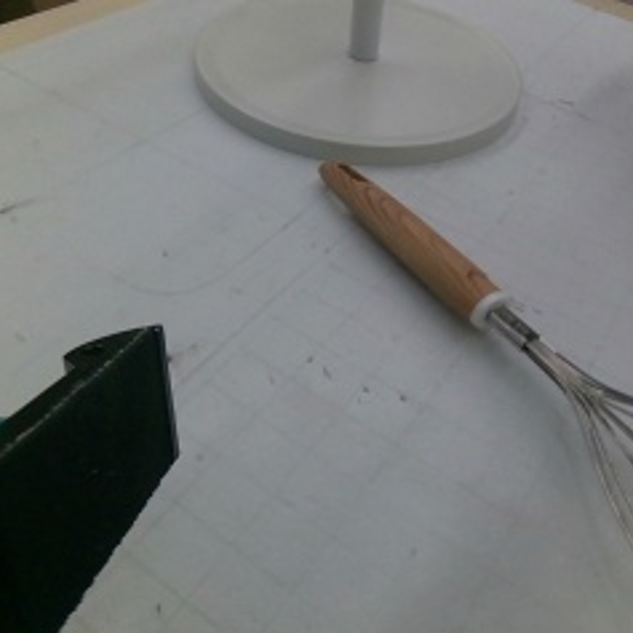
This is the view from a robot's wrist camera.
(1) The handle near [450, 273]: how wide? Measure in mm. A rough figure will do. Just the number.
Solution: 19
